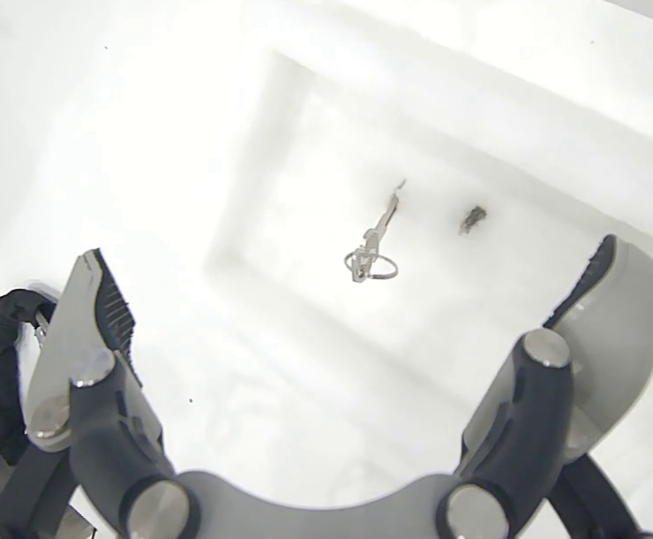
### Please compute the straight-line distance between the shallow rectangular white tray at (430, 219) and the small silver key at (376, 238).
28 millimetres

### Guess how far the shallow rectangular white tray at (430, 219) is from the lens.
195 millimetres

### Tell me the distance between the spot at pixel (332, 241) and the spot at pixel (63, 115).
226 millimetres

### Distance of the spot at pixel (145, 21) relative to the spot at pixel (631, 475)?
357 millimetres

